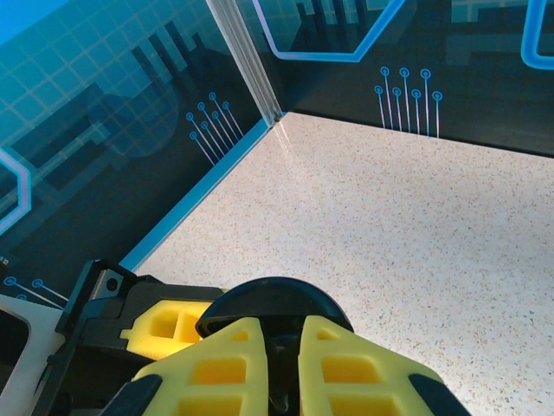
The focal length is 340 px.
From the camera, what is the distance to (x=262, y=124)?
2.941ft

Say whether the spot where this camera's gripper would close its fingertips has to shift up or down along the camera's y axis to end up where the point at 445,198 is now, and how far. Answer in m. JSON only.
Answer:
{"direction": "up", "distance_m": 0.054}

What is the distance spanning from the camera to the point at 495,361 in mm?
376

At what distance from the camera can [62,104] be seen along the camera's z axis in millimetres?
577

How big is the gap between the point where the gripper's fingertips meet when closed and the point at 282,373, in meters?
0.009

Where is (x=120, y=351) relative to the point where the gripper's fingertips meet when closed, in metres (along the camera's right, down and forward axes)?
(-0.062, 0.019, 0.036)

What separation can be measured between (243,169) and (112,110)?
0.942ft

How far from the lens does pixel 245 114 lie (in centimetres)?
86.2

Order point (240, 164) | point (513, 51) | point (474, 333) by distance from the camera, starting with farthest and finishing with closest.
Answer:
point (240, 164) → point (513, 51) → point (474, 333)

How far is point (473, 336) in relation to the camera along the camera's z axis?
39.9 cm

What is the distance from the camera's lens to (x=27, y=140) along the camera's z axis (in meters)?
0.557

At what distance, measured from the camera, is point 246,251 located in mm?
614

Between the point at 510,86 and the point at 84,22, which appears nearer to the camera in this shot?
the point at 510,86

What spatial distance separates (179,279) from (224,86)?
45.2 centimetres

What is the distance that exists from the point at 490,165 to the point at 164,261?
610mm

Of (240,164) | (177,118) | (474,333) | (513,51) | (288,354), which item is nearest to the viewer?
(288,354)

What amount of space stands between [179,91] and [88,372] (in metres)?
0.673

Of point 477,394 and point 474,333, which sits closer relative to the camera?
point 477,394

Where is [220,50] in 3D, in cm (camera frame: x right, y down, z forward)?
(-12.9, -35.9, 75.3)

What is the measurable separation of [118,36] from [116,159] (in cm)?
22.2

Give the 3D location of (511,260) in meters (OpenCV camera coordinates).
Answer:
(0.304, 0.064, 0.438)

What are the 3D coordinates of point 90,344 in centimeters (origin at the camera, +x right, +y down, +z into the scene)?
(-7.6, 5.4, 13.7)

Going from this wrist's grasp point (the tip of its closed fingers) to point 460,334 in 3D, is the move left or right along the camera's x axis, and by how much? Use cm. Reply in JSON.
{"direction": "right", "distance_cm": 21.8}

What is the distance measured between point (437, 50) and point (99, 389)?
580 millimetres

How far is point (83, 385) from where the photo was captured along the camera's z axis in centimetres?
13.9

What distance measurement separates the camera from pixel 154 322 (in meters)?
0.126

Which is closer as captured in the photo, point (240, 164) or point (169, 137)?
point (169, 137)
